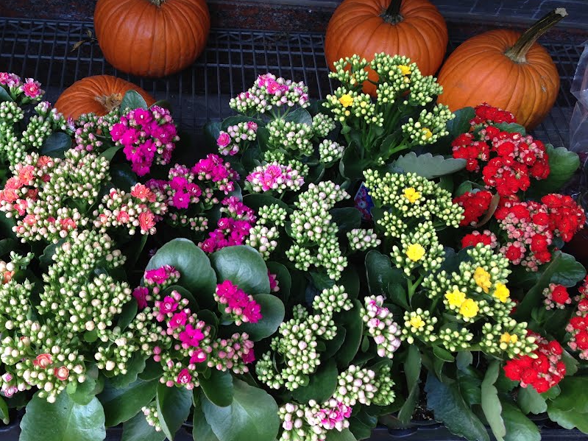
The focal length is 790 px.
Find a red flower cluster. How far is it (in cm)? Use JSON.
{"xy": [501, 153], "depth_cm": 67.2}
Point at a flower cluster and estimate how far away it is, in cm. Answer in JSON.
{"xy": [51, 193], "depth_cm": 60.6}
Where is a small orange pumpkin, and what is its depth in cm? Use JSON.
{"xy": [389, 26], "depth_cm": 96.0}
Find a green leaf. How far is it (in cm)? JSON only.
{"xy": [60, 436], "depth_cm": 58.8}
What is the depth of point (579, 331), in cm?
60.9
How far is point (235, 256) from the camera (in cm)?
61.1
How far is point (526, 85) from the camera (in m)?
0.935
